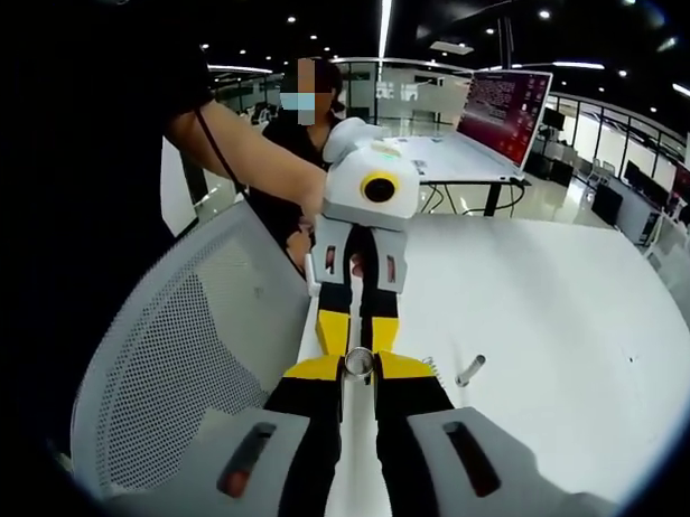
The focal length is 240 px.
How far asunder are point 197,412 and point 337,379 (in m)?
0.185

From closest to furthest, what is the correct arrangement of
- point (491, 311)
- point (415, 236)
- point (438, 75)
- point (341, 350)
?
point (341, 350) < point (491, 311) < point (415, 236) < point (438, 75)

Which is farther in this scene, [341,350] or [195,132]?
[195,132]

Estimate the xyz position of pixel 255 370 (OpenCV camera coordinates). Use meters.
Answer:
(-0.103, 0.129, 0.237)

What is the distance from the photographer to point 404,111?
4.555 metres

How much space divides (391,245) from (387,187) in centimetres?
5.3

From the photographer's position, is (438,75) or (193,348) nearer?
(193,348)

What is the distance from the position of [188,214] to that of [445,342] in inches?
97.04

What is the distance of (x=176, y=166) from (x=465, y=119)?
220.2 centimetres

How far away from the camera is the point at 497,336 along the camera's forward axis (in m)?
0.273

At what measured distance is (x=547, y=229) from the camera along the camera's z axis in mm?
494

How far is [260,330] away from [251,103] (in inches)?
235.31

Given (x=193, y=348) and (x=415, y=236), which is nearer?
(x=193, y=348)

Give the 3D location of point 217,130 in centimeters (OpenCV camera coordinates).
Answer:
(-16.5, -16.4, 24.2)

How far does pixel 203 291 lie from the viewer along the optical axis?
208 mm

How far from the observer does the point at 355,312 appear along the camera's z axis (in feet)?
1.094

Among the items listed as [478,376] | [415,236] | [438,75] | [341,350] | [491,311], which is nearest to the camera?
[341,350]

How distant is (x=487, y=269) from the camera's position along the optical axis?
1.275ft

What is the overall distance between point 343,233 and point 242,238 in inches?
5.59

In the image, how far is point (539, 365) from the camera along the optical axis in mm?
219

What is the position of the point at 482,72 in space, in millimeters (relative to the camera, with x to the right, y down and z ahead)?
(388, -532, 432)

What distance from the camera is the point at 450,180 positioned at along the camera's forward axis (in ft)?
1.265

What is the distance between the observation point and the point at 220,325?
216 millimetres
